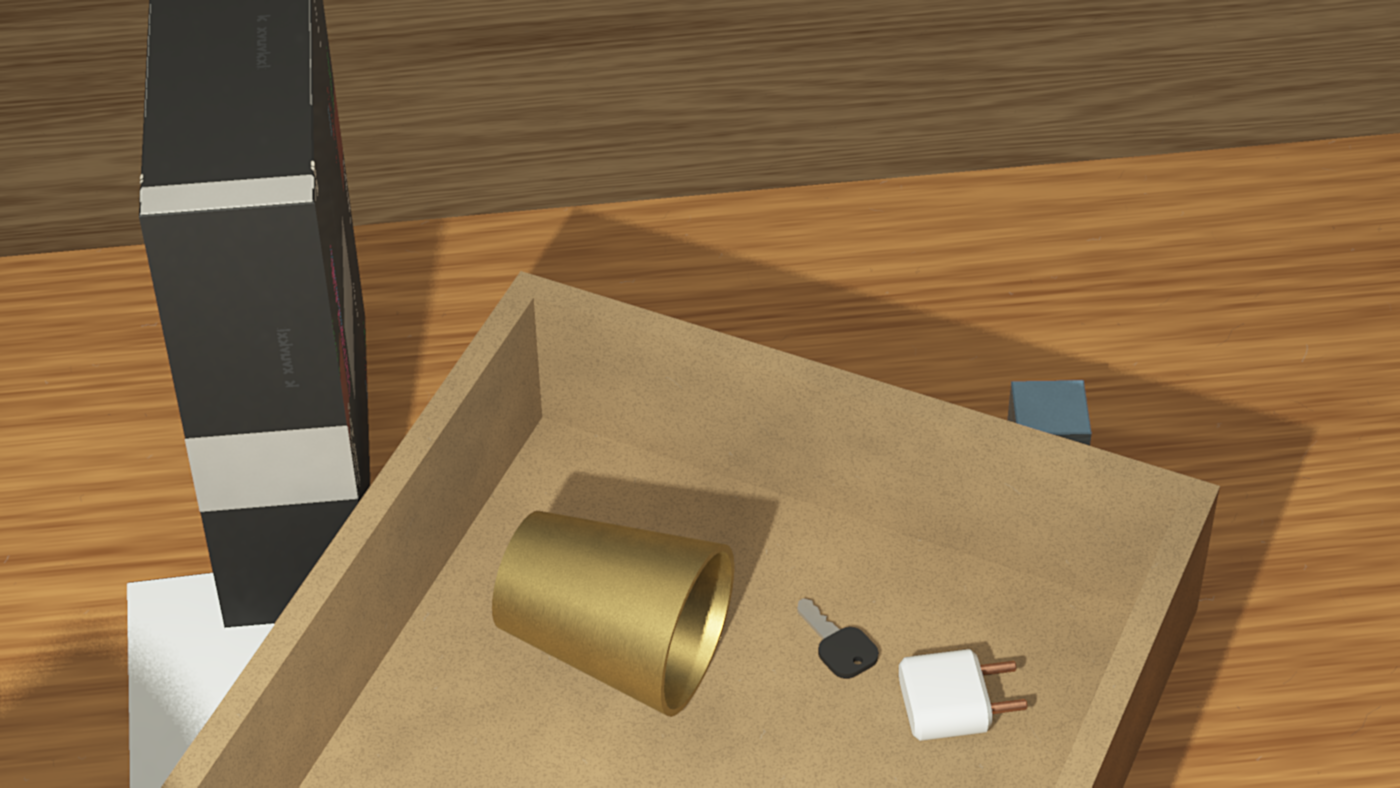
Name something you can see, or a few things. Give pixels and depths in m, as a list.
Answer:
- box [256, 286]: 1.016 m
- cup [617, 603]: 1.079 m

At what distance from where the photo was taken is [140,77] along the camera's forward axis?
8.883 ft

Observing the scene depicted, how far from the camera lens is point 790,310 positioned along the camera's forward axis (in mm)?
1276

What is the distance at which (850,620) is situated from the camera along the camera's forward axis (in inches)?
45.25

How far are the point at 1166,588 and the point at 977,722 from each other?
92 mm

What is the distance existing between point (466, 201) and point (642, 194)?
0.521 ft

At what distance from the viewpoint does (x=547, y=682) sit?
1.129 metres

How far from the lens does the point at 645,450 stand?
47.80 inches

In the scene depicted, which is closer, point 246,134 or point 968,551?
point 246,134

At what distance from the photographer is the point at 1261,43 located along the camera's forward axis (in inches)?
107.31

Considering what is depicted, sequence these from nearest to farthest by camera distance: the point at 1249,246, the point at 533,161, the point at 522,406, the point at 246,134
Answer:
the point at 246,134, the point at 522,406, the point at 1249,246, the point at 533,161

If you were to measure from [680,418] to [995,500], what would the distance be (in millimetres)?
138

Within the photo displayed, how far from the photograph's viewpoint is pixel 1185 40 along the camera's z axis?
273.0cm

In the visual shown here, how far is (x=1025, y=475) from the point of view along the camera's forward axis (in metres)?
1.125

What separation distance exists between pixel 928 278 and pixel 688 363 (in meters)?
0.170

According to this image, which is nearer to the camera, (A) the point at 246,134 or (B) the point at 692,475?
(A) the point at 246,134

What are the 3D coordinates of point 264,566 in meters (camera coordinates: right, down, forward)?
(-0.171, 0.068, 1.125)

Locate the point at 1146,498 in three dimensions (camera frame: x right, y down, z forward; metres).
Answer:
(0.172, 0.040, 1.105)
